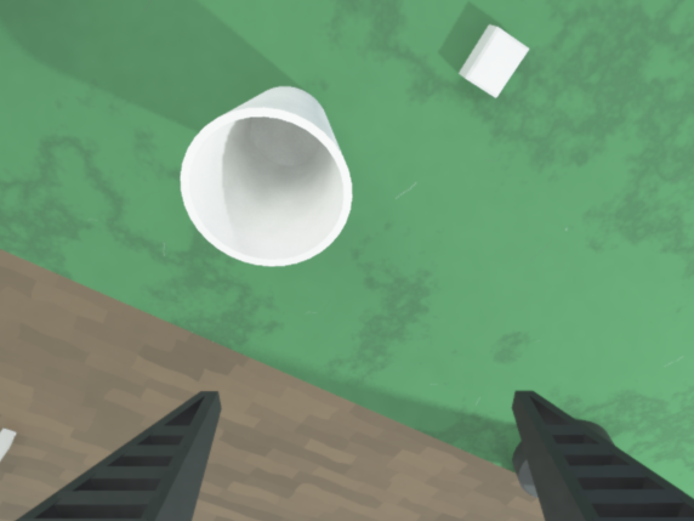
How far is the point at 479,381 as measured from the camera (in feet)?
1.231

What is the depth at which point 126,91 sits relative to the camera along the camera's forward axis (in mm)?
256

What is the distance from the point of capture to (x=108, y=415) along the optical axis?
4.699 feet

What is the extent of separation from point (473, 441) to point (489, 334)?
0.122 m

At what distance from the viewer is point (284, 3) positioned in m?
0.236

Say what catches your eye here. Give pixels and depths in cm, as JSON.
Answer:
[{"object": "cup", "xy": [268, 180], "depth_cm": 25.5}, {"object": "block", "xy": [493, 60], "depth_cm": 23.6}]

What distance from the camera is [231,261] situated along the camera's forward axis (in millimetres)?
312

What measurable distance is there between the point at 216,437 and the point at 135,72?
1443 mm

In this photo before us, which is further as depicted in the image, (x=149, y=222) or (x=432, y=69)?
(x=149, y=222)

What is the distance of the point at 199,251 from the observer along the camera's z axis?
308 millimetres

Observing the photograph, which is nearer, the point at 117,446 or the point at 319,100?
the point at 319,100

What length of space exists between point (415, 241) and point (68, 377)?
1378 millimetres

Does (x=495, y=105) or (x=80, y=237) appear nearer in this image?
(x=495, y=105)

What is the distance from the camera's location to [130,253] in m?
0.307

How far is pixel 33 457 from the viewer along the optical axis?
4.976 feet

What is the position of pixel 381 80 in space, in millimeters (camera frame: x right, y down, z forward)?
(19, -99, 256)

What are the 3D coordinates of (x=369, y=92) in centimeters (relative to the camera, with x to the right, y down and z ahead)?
(1.3, -9.3, 25.9)

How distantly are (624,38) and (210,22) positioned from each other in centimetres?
22.0
